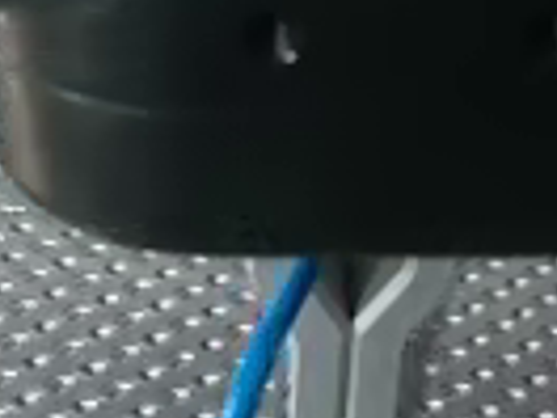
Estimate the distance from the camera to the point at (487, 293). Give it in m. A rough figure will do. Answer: About 0.51 meters.
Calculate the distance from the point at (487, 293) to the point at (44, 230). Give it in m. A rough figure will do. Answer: About 0.18 meters.
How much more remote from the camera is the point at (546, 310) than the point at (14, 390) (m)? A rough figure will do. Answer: About 0.08 meters.
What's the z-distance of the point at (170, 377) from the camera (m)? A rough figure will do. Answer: About 0.44 meters.
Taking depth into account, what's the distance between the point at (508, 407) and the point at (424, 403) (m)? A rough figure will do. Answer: About 0.03 meters.
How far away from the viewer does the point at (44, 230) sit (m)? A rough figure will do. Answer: About 0.51 meters.
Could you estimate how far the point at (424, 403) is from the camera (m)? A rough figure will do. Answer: About 0.45 meters.
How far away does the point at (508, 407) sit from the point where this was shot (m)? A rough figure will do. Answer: About 0.45 meters.
